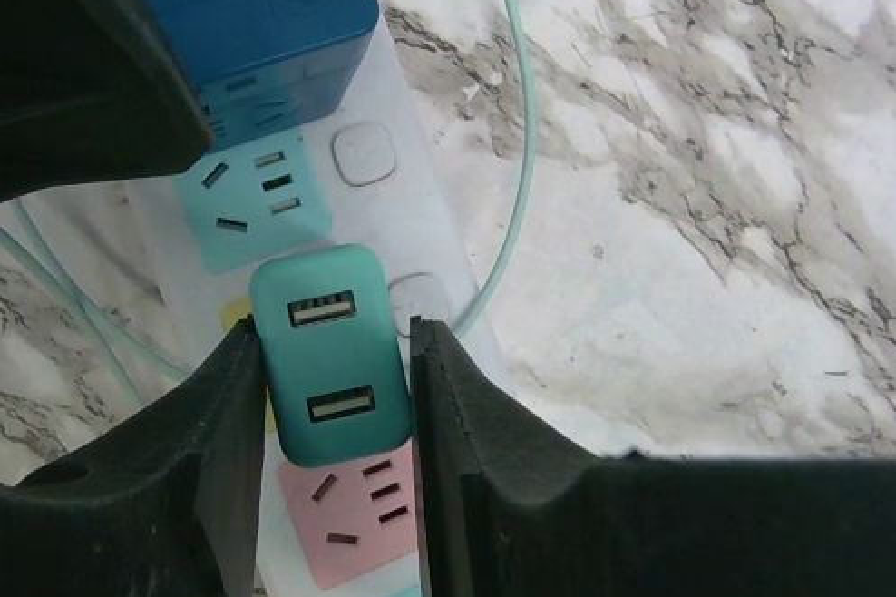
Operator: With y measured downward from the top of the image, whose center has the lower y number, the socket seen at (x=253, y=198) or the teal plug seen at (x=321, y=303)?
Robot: the socket
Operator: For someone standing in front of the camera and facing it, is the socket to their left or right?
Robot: right
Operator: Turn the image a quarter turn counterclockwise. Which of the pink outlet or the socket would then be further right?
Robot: the pink outlet
